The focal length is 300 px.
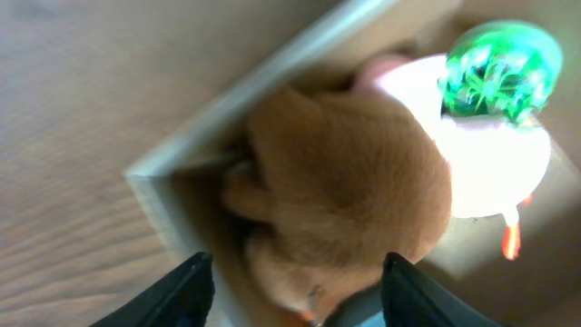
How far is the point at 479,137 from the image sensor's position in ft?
0.463

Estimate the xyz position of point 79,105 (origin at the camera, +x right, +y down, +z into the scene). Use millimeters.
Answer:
(-171, -47, 234)

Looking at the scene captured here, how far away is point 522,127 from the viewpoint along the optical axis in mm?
140

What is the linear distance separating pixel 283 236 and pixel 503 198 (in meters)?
0.113

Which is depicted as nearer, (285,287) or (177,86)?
(285,287)

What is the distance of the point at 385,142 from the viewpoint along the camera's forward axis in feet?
0.369

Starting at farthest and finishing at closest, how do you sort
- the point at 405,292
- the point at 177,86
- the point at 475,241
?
1. the point at 177,86
2. the point at 475,241
3. the point at 405,292

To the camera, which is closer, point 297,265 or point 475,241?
point 297,265

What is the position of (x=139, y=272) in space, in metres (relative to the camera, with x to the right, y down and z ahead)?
(-0.116, 0.082, 0.221)

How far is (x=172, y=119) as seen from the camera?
220 mm

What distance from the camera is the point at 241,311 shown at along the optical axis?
0.113 m

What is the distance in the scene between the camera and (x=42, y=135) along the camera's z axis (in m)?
0.238

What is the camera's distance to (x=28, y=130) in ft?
0.789

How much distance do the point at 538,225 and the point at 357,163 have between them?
0.480ft

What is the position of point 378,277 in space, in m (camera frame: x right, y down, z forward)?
(0.035, 0.046, 0.120)

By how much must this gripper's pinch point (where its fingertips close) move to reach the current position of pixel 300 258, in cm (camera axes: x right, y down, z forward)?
(0.4, 0.4, 2.3)

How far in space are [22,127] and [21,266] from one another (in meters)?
0.114

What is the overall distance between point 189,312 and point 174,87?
181 mm

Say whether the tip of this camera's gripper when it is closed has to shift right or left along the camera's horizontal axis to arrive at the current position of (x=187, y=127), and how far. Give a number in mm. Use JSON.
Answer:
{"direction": "left", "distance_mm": 77}

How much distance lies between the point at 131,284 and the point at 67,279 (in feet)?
0.185

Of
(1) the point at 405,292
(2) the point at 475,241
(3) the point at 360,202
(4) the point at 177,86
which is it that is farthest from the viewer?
(4) the point at 177,86

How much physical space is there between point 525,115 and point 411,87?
0.190 ft

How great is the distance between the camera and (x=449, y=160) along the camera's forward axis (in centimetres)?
14.2

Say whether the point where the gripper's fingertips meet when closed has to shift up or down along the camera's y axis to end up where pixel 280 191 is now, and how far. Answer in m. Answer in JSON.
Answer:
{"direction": "up", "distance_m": 0.023}

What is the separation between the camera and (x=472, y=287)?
183mm

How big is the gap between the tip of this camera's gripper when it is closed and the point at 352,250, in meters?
0.031
